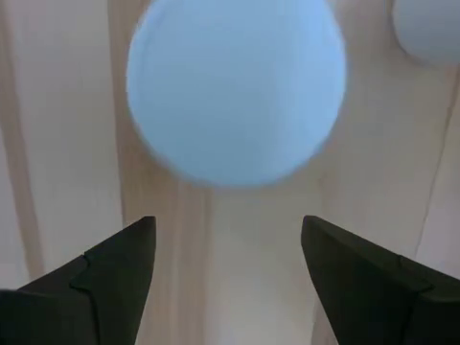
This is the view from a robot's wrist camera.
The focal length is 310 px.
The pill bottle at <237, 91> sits 49 mm from the camera.
